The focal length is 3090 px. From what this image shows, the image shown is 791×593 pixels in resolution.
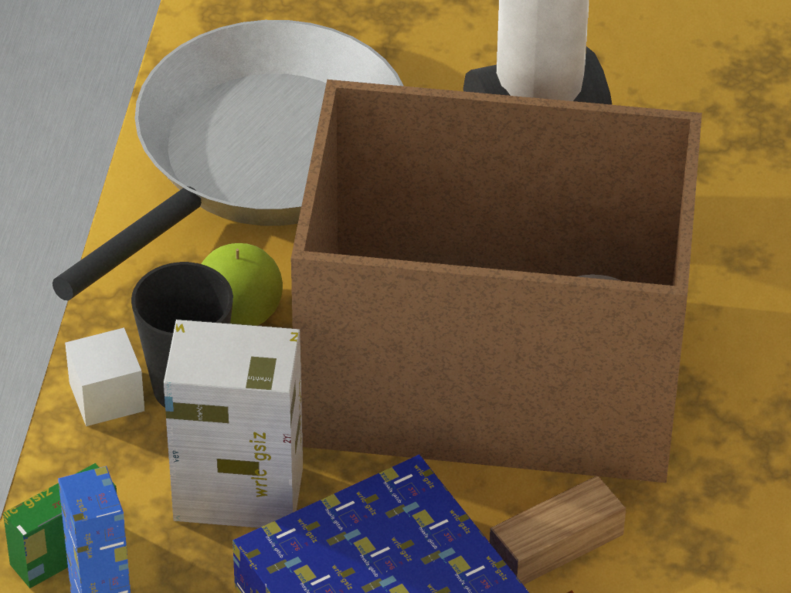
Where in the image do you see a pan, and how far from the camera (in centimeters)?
(234,128), 274.5 centimeters

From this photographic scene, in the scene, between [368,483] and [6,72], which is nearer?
[368,483]

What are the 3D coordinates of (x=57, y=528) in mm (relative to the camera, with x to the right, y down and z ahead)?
(-259, 178, 2370)

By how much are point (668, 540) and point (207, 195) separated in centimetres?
53.4

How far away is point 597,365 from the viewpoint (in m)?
2.383

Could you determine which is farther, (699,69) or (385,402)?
(699,69)

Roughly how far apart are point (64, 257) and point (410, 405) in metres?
1.411

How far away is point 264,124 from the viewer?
2748 millimetres

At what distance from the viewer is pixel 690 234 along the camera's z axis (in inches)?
92.83

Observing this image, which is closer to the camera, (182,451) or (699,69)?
(182,451)

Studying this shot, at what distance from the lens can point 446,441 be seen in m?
2.471

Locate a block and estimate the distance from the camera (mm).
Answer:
(559, 530), 2396 mm

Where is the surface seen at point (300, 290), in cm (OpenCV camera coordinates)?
(-7.2, -0.4, 236.2)

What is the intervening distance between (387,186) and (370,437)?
0.700 ft

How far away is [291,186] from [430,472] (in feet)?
1.284

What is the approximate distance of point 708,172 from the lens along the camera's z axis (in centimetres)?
271.7

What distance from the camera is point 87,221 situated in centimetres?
382.8

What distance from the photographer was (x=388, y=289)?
7.707 feet

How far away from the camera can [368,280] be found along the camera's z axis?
234.5cm
